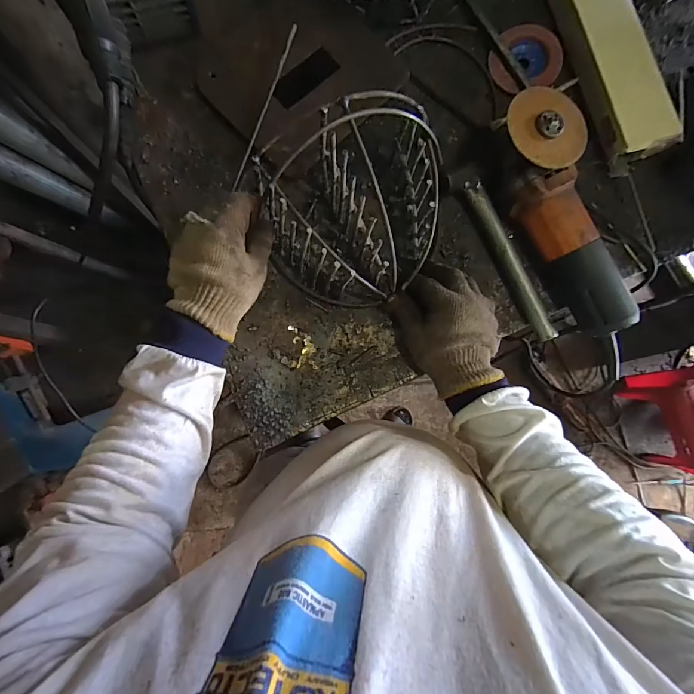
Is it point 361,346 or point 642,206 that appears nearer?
point 361,346

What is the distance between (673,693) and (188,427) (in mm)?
353

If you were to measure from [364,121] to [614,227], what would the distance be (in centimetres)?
36.1

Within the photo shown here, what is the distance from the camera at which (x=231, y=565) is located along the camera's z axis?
21.3cm

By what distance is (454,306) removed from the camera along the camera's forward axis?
378 millimetres

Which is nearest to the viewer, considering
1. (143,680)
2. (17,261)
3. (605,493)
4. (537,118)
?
(143,680)

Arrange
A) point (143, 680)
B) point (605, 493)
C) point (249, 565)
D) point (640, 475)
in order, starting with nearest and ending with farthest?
1. point (143, 680)
2. point (249, 565)
3. point (605, 493)
4. point (640, 475)

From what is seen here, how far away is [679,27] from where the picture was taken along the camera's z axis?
1.730 ft

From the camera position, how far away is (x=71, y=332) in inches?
44.76

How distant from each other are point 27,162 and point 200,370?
3.171 feet

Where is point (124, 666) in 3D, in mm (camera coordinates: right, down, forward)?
(-100, 143, 163)

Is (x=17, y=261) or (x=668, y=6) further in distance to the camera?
(x=17, y=261)

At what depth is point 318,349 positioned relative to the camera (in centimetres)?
42.5

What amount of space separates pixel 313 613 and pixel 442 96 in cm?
58.9

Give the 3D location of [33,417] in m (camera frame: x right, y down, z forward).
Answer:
(-0.760, 0.172, 0.880)

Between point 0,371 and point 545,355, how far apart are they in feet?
5.569

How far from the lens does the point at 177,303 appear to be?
33.3 cm

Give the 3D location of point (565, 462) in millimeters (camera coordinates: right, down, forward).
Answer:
(192, 101, 319)

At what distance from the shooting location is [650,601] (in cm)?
23.7

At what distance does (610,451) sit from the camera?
1347 mm

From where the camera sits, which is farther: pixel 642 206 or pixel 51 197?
pixel 51 197

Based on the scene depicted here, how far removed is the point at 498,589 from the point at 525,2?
71.4 centimetres

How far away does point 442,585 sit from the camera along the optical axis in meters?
0.218
